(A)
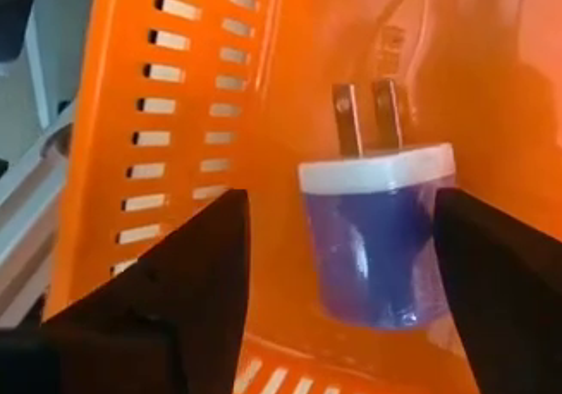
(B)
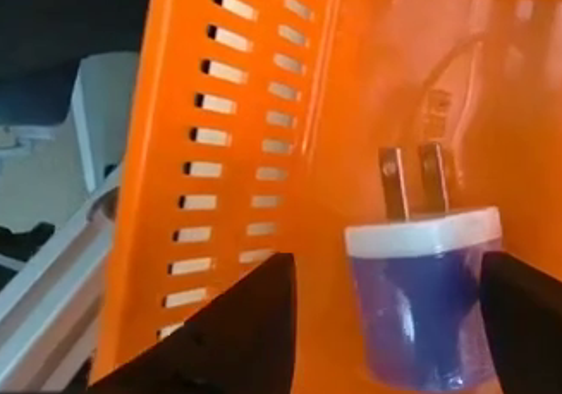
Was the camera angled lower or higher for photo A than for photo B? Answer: Lower
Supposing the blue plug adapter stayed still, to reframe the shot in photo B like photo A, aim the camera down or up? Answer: Down
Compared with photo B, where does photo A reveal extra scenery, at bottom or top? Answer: Bottom
